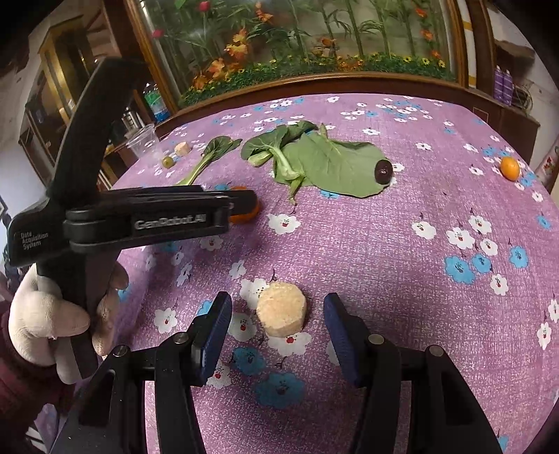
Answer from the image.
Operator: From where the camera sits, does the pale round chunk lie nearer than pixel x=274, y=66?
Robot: yes
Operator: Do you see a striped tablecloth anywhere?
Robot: no
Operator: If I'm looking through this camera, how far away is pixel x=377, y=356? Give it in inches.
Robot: 2.5
